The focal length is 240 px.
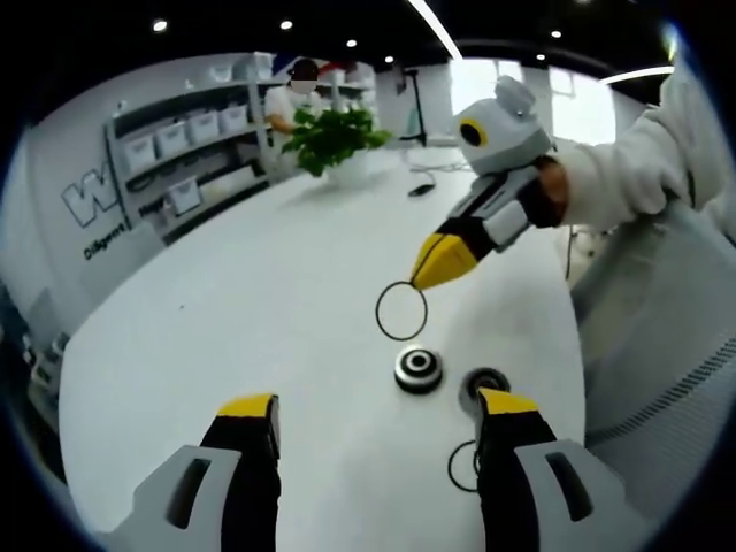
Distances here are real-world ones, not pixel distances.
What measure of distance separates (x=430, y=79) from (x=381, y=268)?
17.783 ft

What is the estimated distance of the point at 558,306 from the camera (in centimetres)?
23.8

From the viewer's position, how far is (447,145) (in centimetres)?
264.7

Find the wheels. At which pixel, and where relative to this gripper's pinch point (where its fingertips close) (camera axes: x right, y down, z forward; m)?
[419,369], offset (0.035, 0.014, 0.075)

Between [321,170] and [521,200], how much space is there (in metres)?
0.715

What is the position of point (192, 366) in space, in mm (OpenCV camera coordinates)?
(-233, 108, 239)

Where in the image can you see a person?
(301,91)

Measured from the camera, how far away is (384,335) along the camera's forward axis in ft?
0.831

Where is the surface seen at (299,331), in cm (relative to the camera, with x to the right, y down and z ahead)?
(-8.6, 5.8, 27.4)

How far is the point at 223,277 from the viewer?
41.6 cm

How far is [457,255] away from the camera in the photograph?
0.532 ft

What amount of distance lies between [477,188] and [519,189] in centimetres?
6.4

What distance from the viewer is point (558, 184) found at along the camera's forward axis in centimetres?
14.9

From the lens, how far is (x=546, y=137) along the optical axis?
0.135 m

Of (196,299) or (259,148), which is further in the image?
(259,148)

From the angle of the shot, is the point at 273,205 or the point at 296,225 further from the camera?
the point at 273,205

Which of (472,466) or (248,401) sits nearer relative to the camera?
(248,401)

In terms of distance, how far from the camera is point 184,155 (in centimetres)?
150.8

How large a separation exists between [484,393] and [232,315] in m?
0.337
